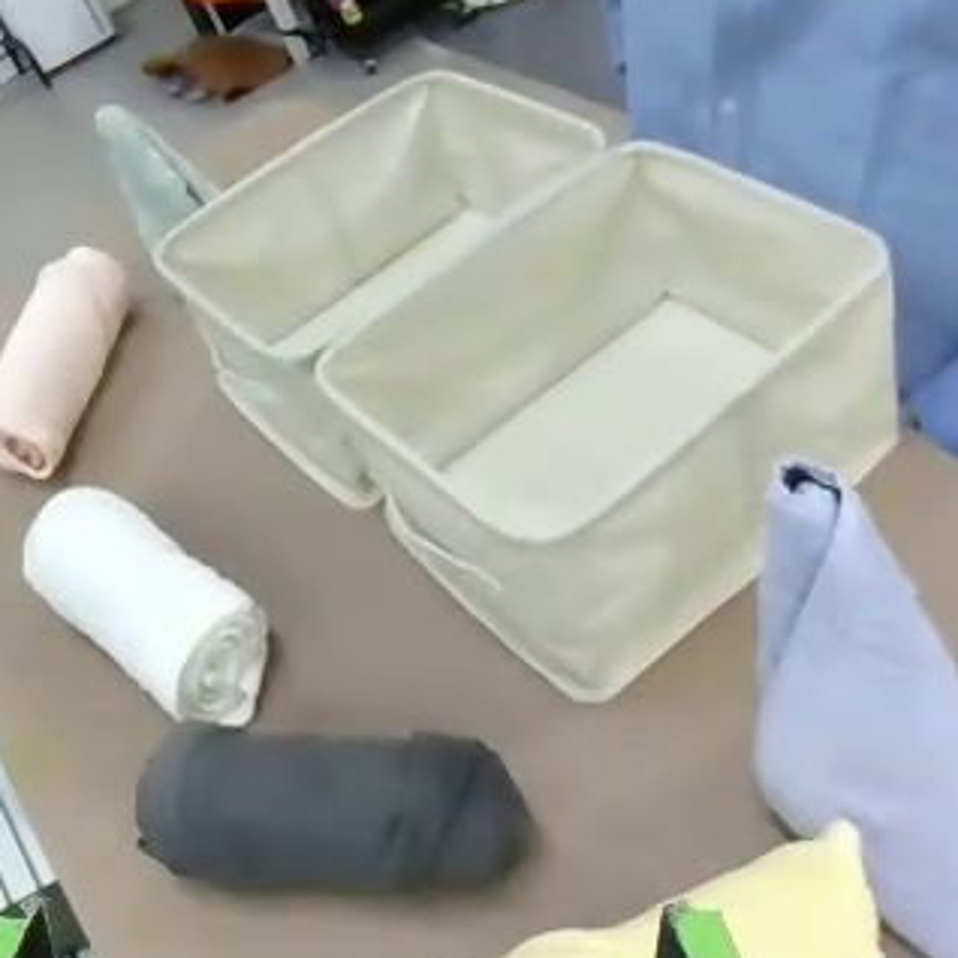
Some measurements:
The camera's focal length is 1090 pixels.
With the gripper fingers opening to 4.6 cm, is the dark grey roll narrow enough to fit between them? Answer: No.
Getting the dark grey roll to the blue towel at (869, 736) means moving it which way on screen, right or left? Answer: Right.
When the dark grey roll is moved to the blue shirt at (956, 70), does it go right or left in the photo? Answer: Right.
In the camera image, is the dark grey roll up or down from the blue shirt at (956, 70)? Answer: Down.
